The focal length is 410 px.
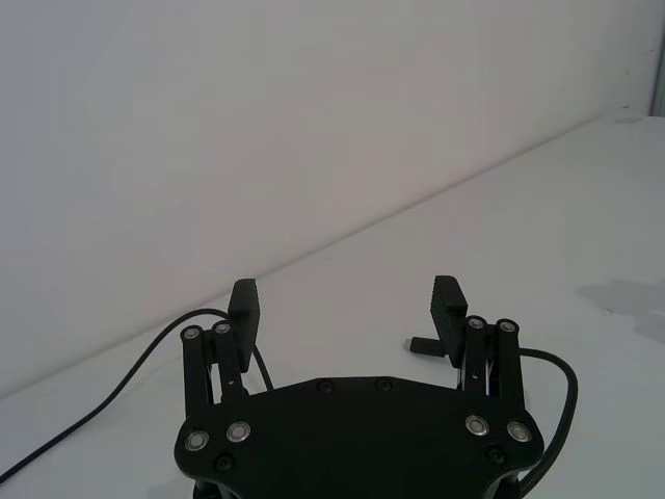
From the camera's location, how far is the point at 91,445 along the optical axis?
334mm

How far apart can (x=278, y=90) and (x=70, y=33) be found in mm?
182

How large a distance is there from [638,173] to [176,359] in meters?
0.682

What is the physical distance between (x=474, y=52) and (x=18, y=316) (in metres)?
0.601

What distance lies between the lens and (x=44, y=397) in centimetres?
37.9

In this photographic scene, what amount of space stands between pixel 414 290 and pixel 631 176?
41.7cm

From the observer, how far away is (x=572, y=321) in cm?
37.3

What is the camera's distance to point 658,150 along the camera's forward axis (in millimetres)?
660

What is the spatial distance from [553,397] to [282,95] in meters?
0.367

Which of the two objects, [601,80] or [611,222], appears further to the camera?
[601,80]

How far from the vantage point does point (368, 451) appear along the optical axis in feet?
0.308

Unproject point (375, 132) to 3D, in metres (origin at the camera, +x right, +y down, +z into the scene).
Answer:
(0.054, -0.146, 0.503)

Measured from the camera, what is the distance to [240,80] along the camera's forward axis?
15.52 inches

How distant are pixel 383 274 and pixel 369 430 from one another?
1.250ft

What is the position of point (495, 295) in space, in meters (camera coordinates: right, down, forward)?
(0.167, 0.045, 0.417)

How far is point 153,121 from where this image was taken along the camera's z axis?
0.366 m

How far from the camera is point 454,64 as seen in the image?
53.3cm

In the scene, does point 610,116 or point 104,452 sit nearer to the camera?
point 104,452

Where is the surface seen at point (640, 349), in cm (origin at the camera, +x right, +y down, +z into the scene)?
(25.6, 8.2, 33.6)

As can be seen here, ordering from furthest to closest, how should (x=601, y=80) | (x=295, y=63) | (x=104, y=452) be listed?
(x=601, y=80), (x=295, y=63), (x=104, y=452)

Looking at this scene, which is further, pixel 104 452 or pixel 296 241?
pixel 296 241

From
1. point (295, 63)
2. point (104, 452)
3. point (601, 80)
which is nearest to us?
point (104, 452)

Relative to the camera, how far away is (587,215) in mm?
527
